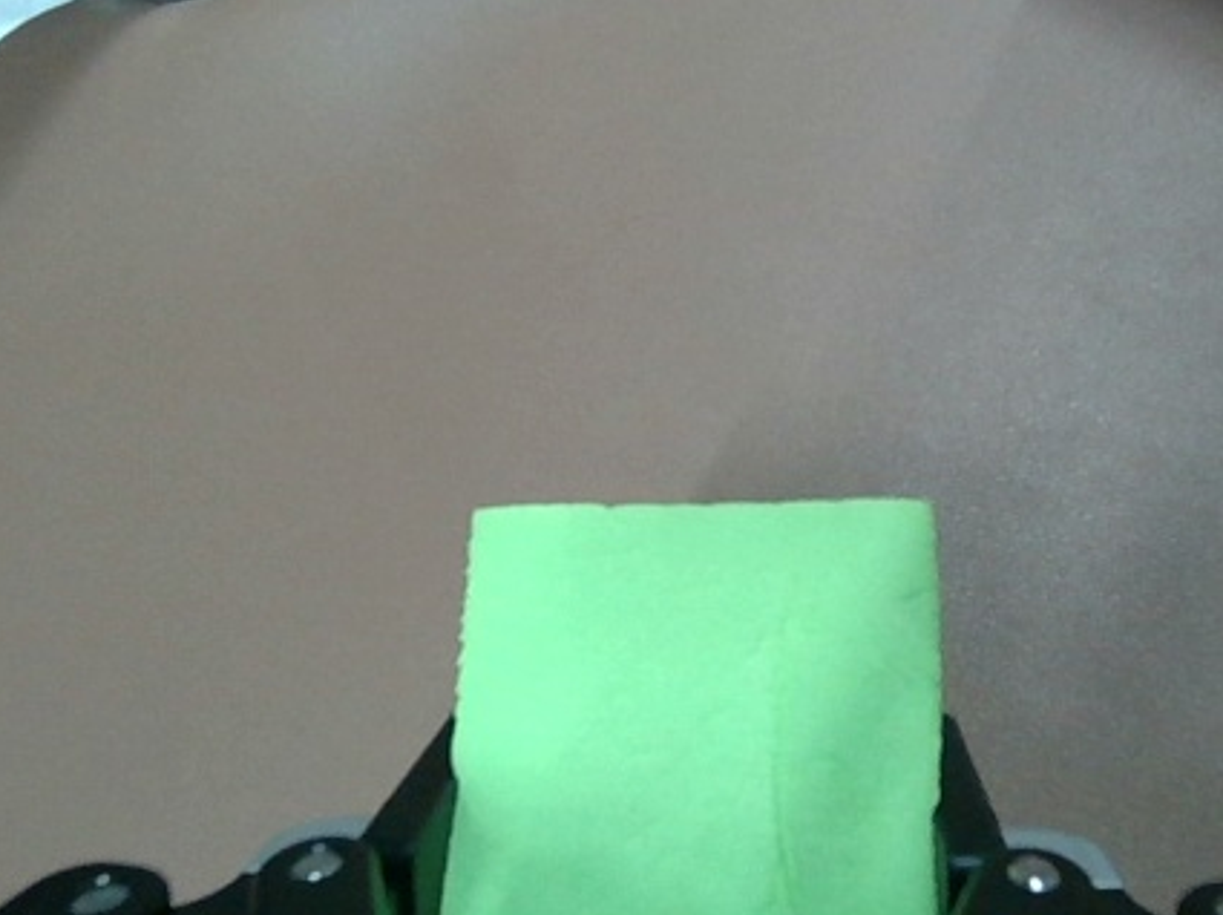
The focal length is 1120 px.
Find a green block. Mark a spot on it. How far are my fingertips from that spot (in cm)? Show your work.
Where the fingertips would meet: at (704, 799), depth ≈ 16.4 cm
Green block: at (697, 738), depth ≈ 12.9 cm
Forward = object depth − fingertip depth = 12.9 − 16.4 = -3.5 cm
Right of the fingertips ≈ 0.1 cm
Down from the fingertips ≈ -2.0 cm
Distance = √(forward² + right² + down²) = √((-3.5)² + 0.1² + (-2.0)²) = 4.0 cm
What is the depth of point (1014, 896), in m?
0.11
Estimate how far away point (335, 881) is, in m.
0.11
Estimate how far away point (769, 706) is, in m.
0.13
